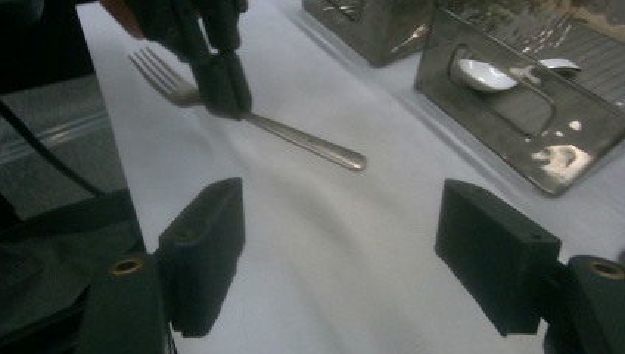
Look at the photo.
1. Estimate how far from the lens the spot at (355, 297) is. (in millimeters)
Roughly 184 mm.
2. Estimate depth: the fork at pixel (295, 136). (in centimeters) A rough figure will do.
Approximately 20 cm.
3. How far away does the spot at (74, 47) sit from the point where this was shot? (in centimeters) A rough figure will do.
110 cm.
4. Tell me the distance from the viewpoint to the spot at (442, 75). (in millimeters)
About 259 mm.
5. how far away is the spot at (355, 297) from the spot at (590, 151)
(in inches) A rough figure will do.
Approximately 6 in.
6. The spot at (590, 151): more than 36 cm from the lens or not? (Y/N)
N
